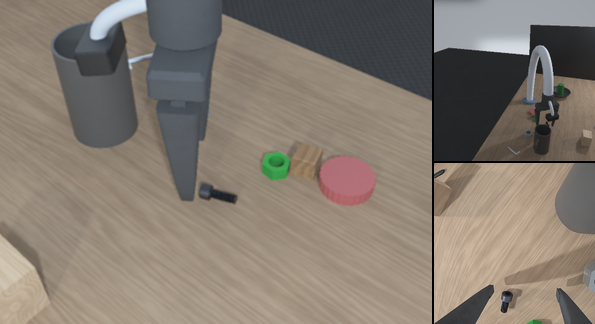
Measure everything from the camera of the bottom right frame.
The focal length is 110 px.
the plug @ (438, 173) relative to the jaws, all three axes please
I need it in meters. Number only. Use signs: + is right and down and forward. (-0.168, -0.192, 0.011)
